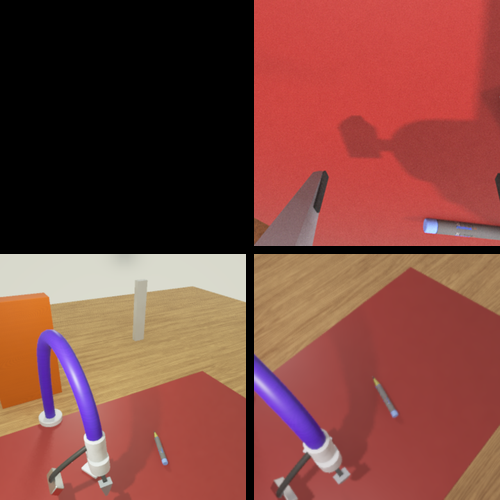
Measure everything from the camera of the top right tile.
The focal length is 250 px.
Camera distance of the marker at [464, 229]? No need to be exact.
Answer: Approx. 0.31 meters.
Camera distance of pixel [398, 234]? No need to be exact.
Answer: Approx. 0.39 meters.
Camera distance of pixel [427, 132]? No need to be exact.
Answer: Approx. 0.18 meters.
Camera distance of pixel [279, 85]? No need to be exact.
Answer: Approx. 0.16 meters.
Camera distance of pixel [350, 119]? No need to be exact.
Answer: Approx. 0.17 meters.
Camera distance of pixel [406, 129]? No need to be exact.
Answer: Approx. 0.18 meters.
